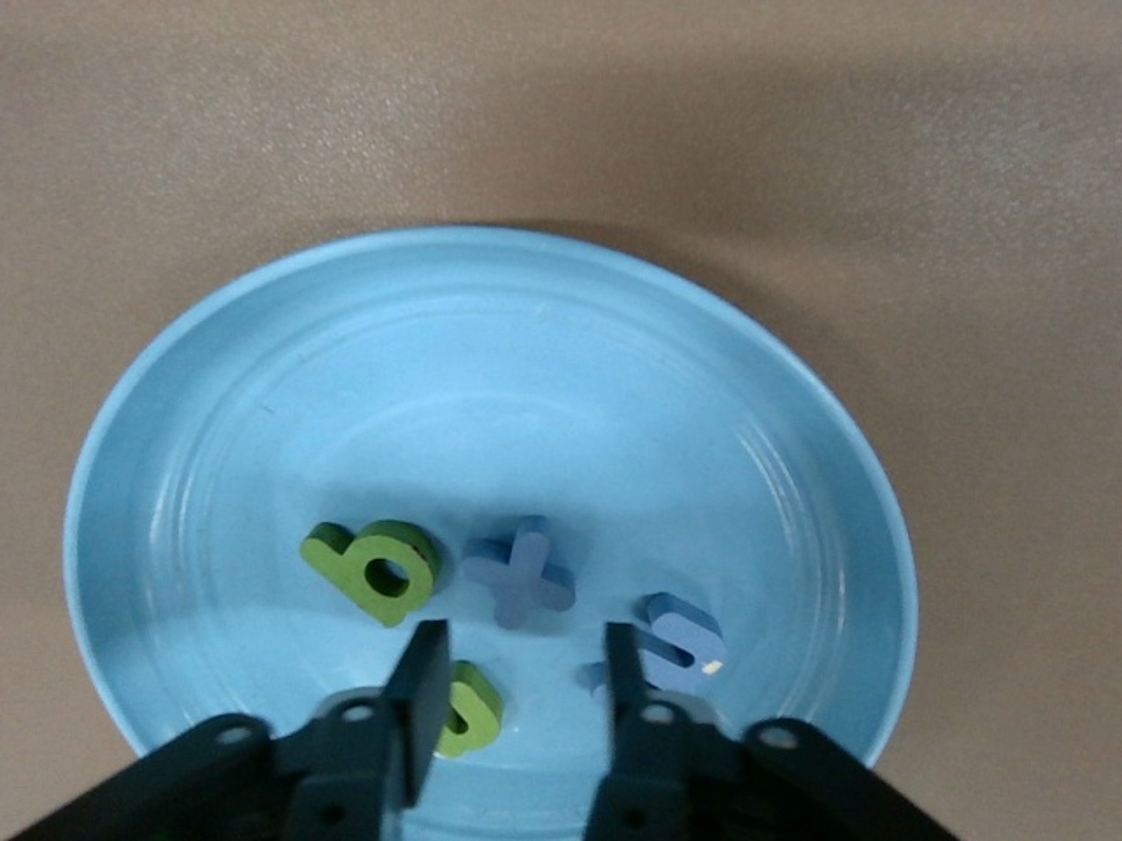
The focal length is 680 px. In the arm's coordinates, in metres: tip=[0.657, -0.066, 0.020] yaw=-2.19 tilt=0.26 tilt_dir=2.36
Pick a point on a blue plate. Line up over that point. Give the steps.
Blue plate: at (526, 351)
Where the gripper would land: (531, 633)
Gap right in the picture ≈ 0.003 m
Gap up in the picture ≈ 0.079 m
Picture right, in the arm's axes = (cos(yaw), sin(yaw)) = (cos(-2.19), sin(-2.19)) = (-0.580, -0.814)
Picture up, in the arm's axes = (-sin(yaw), cos(yaw)) = (0.814, -0.580)
Move = gap right * picture right + gap up * picture up = 0.003 * (-0.580, -0.814) + 0.079 * (0.814, -0.580) = (0.063, -0.048) m
Goal = tip + move = (0.657, -0.066) + (0.063, -0.048) = (0.720, -0.114) m
Distance to move = sqrt(0.063^2 + (-0.048)^2) = 0.079 m
Already lined up (within 0.02 m)? 0.079 >= 0.02, so no
